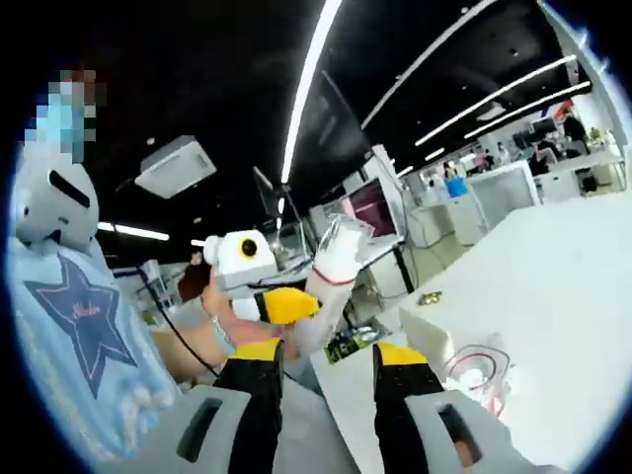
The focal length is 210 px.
In terms of distance from the camera, does the surface at column 376, row 292 exceed the surface at column 163, row 233?
No
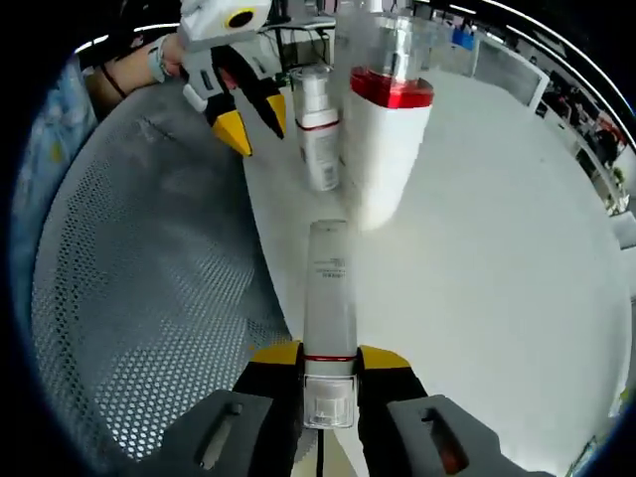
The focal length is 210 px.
In terms of distance from the camera, does the surface at column 417, row 333 exceed the slim frosted bottle near column 330, row 288?
Yes
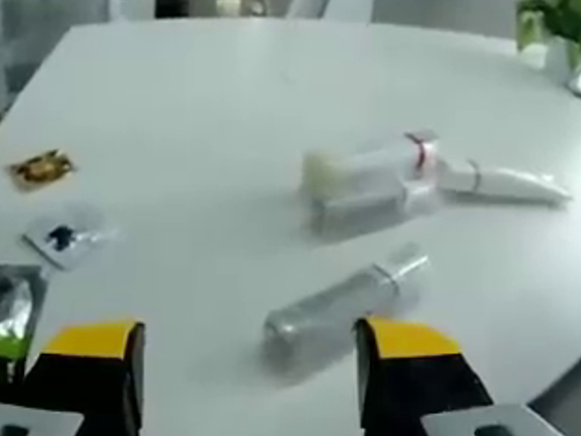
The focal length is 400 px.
In terms of distance from the camera, does the surface at column 36, row 347 exceed the table near column 195, row 98?
No
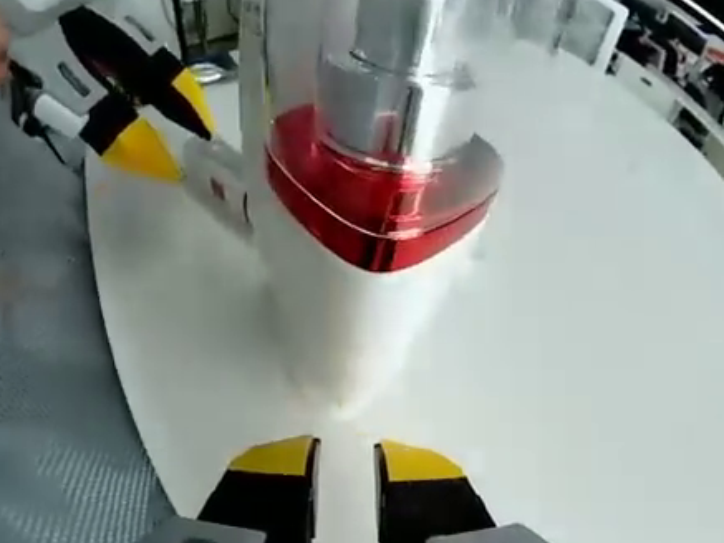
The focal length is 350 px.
In terms of distance from the camera, does the upright red-collared bottle near column 370, row 148 exceed the surface at column 504, row 355?
No
